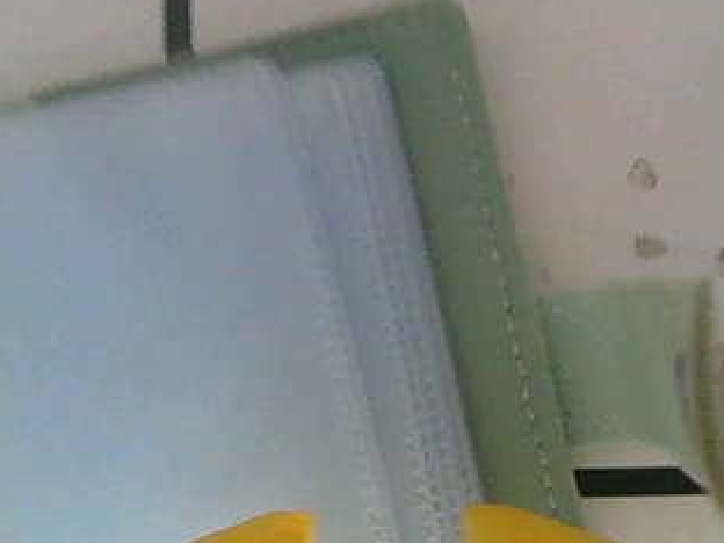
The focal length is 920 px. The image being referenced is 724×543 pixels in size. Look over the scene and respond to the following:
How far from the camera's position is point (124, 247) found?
4.60 inches

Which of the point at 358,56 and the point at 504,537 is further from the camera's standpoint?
the point at 358,56

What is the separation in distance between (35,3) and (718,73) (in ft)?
0.308

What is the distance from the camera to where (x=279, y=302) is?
0.384 feet

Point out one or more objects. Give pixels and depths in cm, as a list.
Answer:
- pale green cover [444,235]: 12.1 cm

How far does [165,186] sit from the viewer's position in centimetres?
11.7

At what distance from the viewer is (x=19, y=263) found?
0.118m

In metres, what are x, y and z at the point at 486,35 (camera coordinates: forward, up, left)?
(0.123, 0.032, -0.017)

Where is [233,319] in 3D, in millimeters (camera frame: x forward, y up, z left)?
(116, -6, 16)

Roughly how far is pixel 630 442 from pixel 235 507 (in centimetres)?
5.3

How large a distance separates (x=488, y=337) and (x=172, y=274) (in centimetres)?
4.2

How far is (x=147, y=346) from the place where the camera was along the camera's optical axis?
11.6cm

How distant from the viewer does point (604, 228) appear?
0.405 ft

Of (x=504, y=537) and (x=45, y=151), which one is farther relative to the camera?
(x=45, y=151)

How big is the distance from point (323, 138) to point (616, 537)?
6.7cm

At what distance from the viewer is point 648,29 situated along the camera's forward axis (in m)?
0.121

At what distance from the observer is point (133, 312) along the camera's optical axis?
117 mm

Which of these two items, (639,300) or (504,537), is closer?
(504,537)
